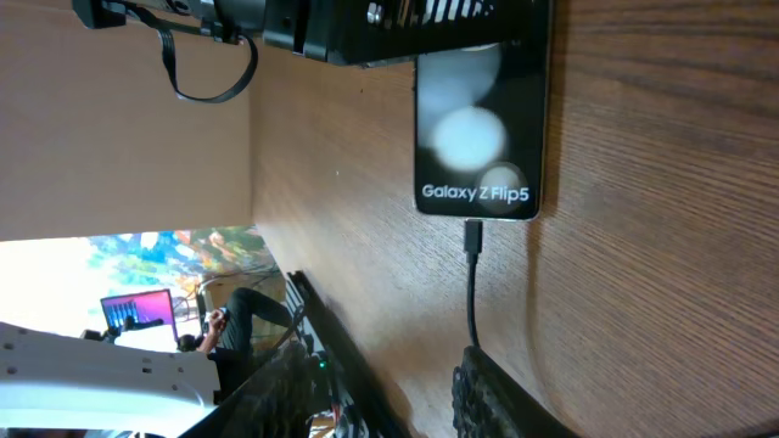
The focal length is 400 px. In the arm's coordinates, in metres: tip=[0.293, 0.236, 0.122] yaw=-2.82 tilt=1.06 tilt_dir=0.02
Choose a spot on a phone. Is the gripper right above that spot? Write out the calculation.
Phone: pixel (482, 84)
Going straight down, the gripper lands at: (665, 277)
Offset right in the image ≈ -0.089 m
Offset up in the image ≈ 0.085 m
Image right, in the arm's axes = (cos(yaw), sin(yaw)) = (cos(-2.82), sin(-2.82)) = (-0.949, -0.316)
Image up, in the arm's axes = (-sin(yaw), cos(yaw)) = (0.316, -0.949)
Move = offset right · image right + offset up · image up = -0.089 · (-0.949, -0.316) + 0.085 · (0.316, -0.949) = (0.111, -0.053) m
New position = tip + move = (0.293, 0.236) + (0.111, -0.053) = (0.404, 0.183) m
Distance to move = √(0.111² + (-0.053)²) = 0.123 m
Lined up (within 0.02 m)? 0.123 ≥ 0.02, so no
